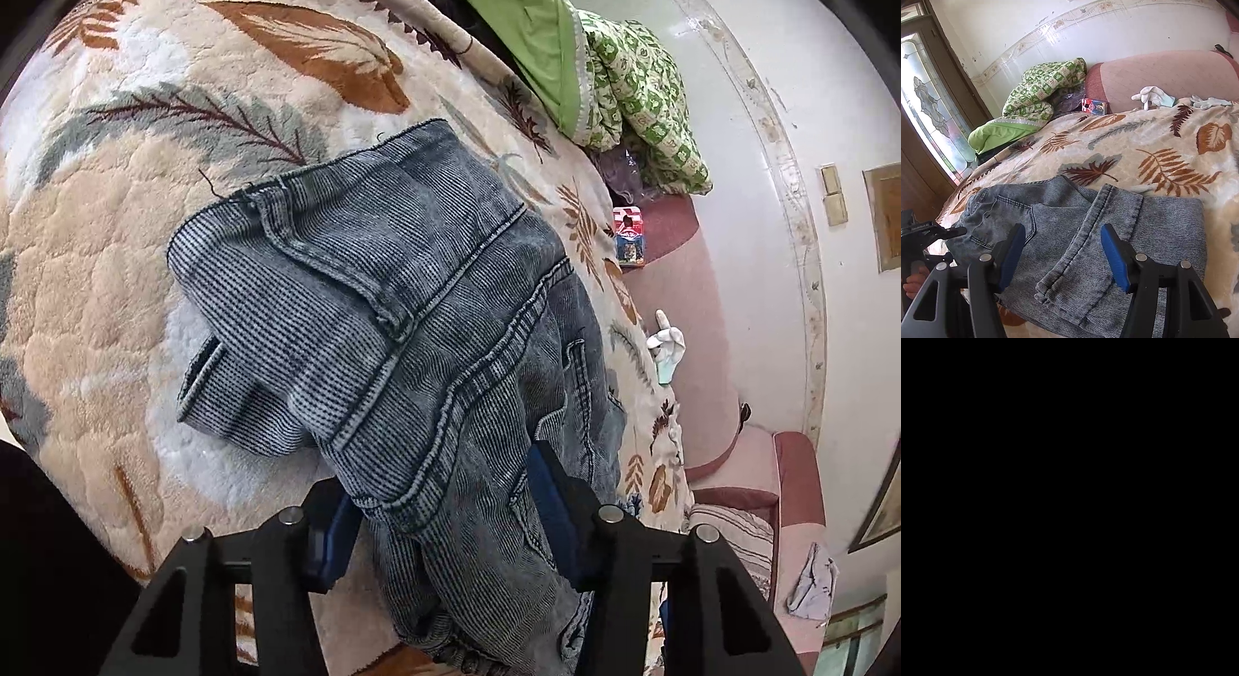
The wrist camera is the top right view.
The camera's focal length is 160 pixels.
Prompt: In three-dimensional space, how far apart are the pink headboard at pixel (1176, 75) and the blanket at pixel (1176, 156) in centimetres? A rough figure will do.
Response: 42 cm.

Prompt: What's the camera's distance to the small red box at pixel (1094, 106) in centimetres? A rough figure will do.
Response: 63 cm.

Prompt: How do the spot at (1000, 173) and the pants at pixel (1059, 220) compare, which is closer to the camera?
Response: The pants at pixel (1059, 220).

Prompt: Please determine whether the blanket at pixel (1176, 156) is closer to the camera than the pink headboard at pixel (1176, 75).
Response: Yes.

Prompt: Would you say the spot at (1171, 163) lies more than 10 cm from where the camera is?
Response: Yes.

Prompt: What is the distance between the green patterned quilt at pixel (1038, 88) and the small red box at pixel (1094, 106), measured point to point in centimetres? A rough figure will do.
Response: 26 cm.

Prompt: does the spot at (1153, 165) exceed 40 cm in distance from the camera
Response: No.

